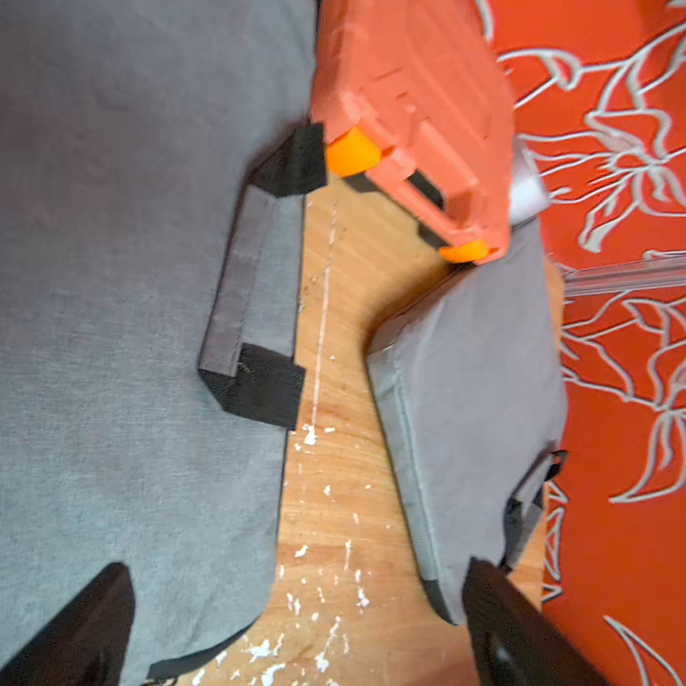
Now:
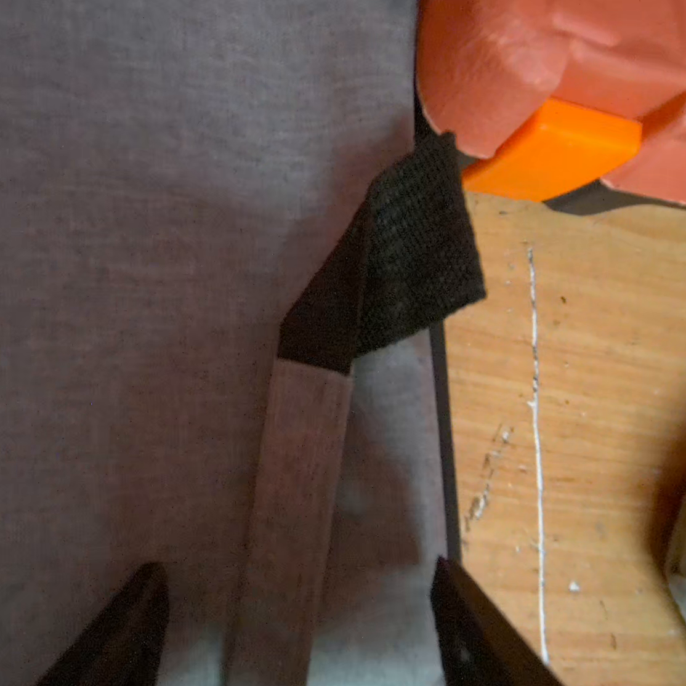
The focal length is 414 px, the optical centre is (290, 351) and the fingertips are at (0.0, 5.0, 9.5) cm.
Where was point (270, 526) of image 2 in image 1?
[239, 248]
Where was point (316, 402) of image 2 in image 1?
[263, 206]
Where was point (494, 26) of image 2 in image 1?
[339, 92]
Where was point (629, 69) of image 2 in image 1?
[379, 128]
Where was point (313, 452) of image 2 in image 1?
[260, 225]
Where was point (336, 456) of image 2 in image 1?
[265, 234]
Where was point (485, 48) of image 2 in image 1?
[336, 99]
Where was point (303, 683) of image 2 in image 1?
[241, 317]
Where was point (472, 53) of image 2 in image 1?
[330, 99]
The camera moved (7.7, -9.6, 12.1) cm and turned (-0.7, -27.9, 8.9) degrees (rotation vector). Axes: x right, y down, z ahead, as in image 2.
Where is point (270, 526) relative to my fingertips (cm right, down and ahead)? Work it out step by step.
Same point in image 1: (239, 248)
Lens distortion: small, but non-square pixels can throw off triangulation
Depth by eye: about 9.6 cm
Right of the camera: about -0.5 cm
Down from the camera: about 3.8 cm
Offset = (right, down, depth) - fingertips = (-0.5, 3.8, 9.6) - (0.0, 5.0, 9.5) = (-0.5, -1.2, 0.1) cm
Between the fingers? maybe
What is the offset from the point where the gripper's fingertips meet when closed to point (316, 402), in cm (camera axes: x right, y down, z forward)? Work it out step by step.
Same point in image 1: (263, 206)
Lens distortion: small, but non-square pixels can throw off triangulation
Depth by eye: about 9.6 cm
Right of the camera = (x - centre x) * depth / focal length = (316 - 290) * 9.6 / 414 = 0.6 cm
Down from the camera = (y - centre y) * depth / focal length = (402 - 351) * 9.6 / 414 = 1.2 cm
Offset = (right, down, depth) - fingertips = (0.6, 1.2, 9.6) - (0.0, 5.0, 9.5) = (0.6, -3.8, 0.1) cm
Between the fingers? no
